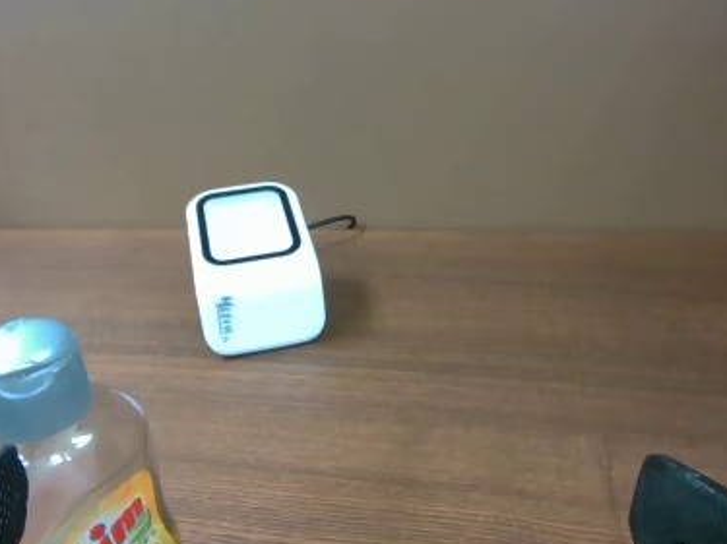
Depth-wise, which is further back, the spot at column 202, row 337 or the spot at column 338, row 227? The spot at column 338, row 227.
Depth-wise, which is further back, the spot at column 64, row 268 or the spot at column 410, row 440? The spot at column 64, row 268.
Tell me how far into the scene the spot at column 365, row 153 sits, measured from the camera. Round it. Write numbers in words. Sixty-one centimetres.
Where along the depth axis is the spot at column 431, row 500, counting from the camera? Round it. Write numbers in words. Thirty-three centimetres.
